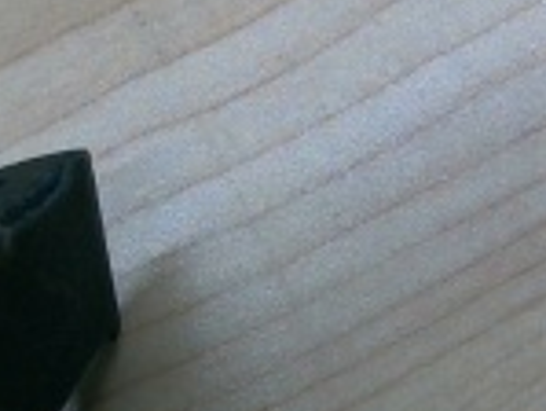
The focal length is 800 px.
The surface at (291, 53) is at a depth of 0.111 m.
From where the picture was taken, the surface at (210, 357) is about 0.097 m away.
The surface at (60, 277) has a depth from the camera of 0.082 m.
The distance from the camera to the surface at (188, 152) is 0.108 m.
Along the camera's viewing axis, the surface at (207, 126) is 0.109 m out.
